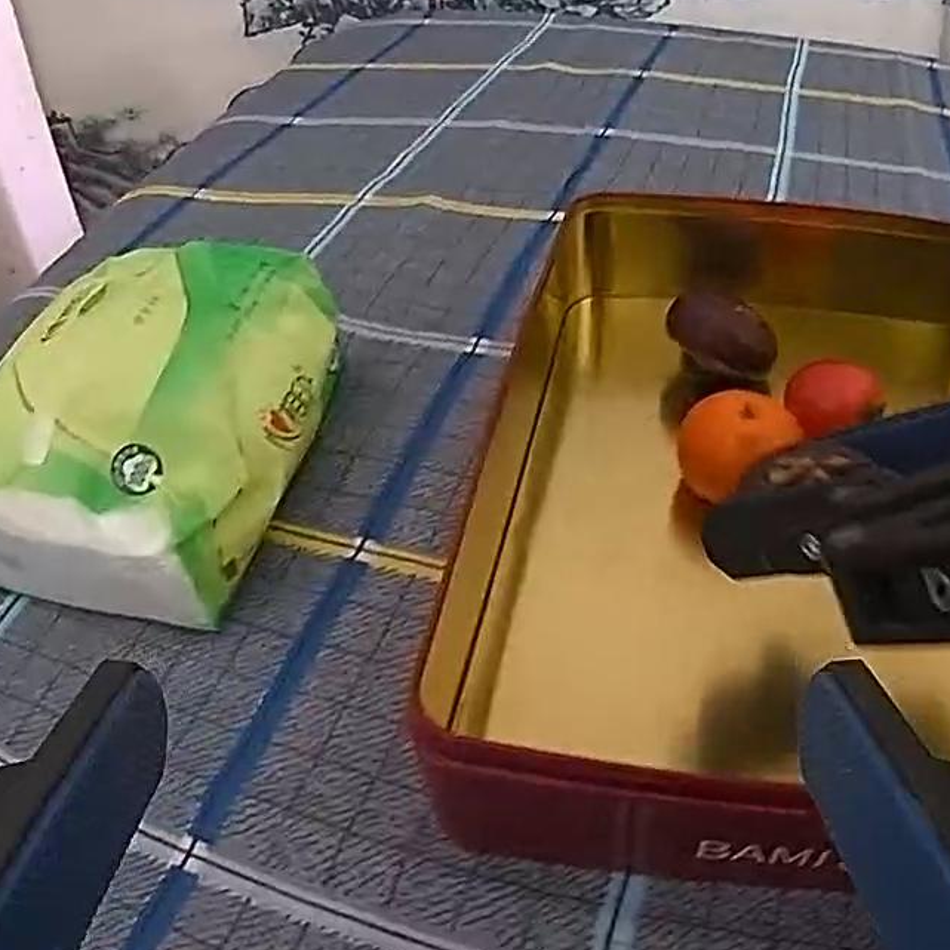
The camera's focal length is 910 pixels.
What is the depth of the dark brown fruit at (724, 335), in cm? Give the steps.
Physical size ≈ 4.0 cm
Edge pixels: (666, 319), (777, 351)
Size in pixels = √((777 - 666)² + (351 - 319)²) = 116 px
Distance from the camera = focal length · physical size / size in pixels = 910 · 4.0 / 116 = 31.4 cm
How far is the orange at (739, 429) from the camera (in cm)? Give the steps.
Physical size ≈ 3.7 cm
Edge pixels: (680, 472), (778, 402)
Size in pixels = √((778 - 680)² + (472 - 402)²) = 120 px
Distance from the camera = focal length · physical size / size in pixels = 910 · 3.7 / 120 = 28.1 cm
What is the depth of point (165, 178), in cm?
50.9
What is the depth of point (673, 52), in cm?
61.8
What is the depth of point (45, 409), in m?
0.245
